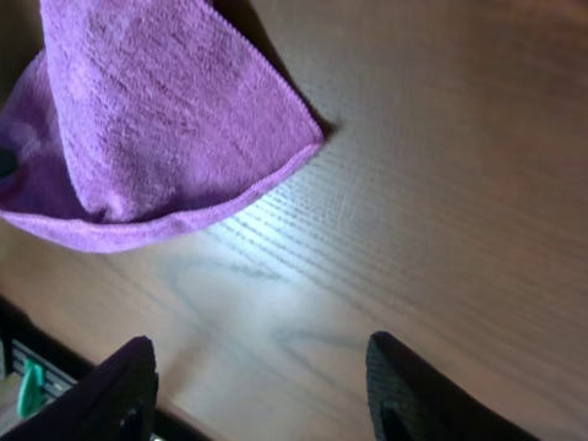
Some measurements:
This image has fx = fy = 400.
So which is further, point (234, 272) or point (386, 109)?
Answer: point (234, 272)
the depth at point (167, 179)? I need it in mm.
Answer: 238
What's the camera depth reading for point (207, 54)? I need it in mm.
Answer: 195
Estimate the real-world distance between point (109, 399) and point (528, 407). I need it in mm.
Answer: 250
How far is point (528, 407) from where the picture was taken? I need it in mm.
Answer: 241
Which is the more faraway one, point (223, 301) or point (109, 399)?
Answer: point (223, 301)
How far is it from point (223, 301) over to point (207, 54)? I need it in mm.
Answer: 169
